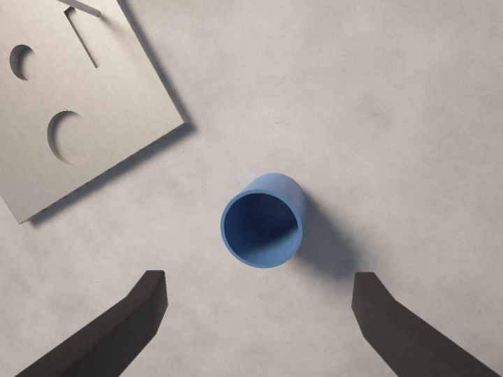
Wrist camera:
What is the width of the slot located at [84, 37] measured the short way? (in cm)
approx. 1 centimeter
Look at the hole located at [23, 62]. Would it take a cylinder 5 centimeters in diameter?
no
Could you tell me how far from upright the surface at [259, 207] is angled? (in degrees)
approx. 90°
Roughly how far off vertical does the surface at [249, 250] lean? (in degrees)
approx. 0°
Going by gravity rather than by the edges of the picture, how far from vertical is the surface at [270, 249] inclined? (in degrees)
approx. 0°
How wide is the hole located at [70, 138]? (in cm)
approx. 5 centimeters
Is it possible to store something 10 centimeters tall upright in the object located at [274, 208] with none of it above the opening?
no
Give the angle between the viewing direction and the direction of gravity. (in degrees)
approx. 18°
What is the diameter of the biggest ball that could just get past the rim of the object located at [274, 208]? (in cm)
approx. 5 centimeters
